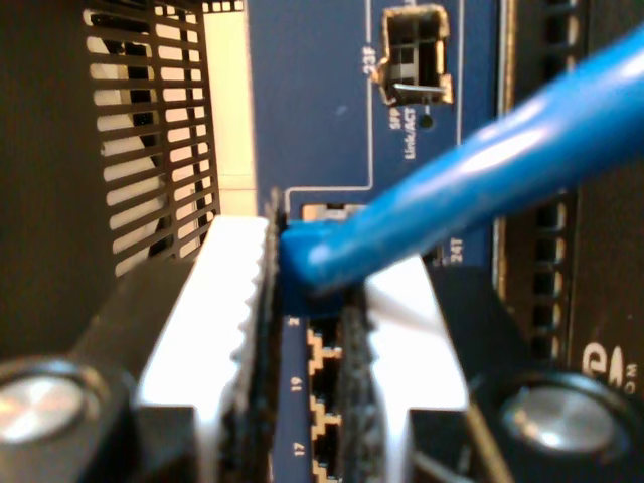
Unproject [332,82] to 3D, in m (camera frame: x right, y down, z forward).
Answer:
(0.001, -0.028, 0.111)

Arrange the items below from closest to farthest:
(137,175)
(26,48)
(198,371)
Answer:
1. (198,371)
2. (26,48)
3. (137,175)

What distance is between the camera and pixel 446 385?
67 mm

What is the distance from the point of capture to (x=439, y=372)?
0.069 meters

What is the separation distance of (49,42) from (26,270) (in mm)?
111

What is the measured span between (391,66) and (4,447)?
0.083 meters

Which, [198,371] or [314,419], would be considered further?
[314,419]

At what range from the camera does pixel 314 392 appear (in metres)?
0.128

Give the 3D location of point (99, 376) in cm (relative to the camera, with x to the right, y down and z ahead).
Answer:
(-2.3, 1.3, 6.1)

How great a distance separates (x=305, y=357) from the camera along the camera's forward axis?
0.414 ft

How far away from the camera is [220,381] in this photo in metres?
0.067

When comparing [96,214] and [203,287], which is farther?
[96,214]

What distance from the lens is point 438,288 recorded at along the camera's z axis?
0.286 feet

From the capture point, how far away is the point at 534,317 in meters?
0.108

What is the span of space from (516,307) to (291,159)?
4.9 centimetres

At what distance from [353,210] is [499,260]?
2.8 centimetres

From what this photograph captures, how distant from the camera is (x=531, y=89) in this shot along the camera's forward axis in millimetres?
99
